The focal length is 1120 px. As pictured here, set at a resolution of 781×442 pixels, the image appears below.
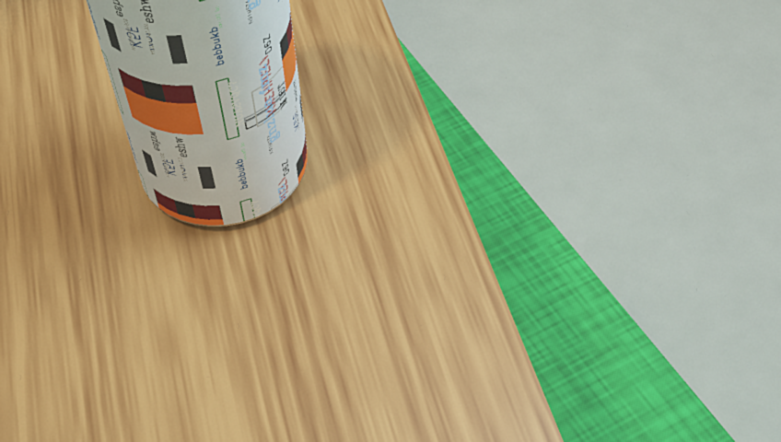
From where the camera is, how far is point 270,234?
42.3 cm

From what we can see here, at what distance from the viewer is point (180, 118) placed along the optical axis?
37.5 cm

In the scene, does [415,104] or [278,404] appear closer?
[278,404]

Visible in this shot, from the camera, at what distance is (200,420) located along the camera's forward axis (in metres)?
0.374

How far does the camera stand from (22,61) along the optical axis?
486mm

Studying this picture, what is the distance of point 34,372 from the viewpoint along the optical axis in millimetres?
387

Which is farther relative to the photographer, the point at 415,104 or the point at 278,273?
the point at 415,104

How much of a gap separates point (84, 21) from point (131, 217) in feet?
0.393

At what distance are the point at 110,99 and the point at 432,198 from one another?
0.145 m

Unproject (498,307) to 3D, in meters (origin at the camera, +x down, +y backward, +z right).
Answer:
(0.031, -0.400, 0.039)

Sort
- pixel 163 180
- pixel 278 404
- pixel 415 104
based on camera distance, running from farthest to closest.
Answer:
1. pixel 415 104
2. pixel 163 180
3. pixel 278 404

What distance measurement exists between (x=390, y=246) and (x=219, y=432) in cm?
9.6

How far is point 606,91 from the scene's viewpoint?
1770 mm

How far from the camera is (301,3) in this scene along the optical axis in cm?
50.6

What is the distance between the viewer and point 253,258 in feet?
1.365

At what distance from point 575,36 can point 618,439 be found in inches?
53.58

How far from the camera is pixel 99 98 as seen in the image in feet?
1.543

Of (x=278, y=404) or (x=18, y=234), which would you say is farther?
(x=18, y=234)

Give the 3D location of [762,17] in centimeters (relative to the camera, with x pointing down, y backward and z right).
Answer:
(-34.0, -187.0, 62.3)

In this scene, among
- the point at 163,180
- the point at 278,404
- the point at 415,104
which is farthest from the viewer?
the point at 415,104

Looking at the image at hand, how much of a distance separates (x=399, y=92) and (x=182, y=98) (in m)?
0.125

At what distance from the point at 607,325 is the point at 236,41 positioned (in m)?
0.330

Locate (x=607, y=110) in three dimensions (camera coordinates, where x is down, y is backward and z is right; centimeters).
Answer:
(-17.4, -174.5, 33.9)
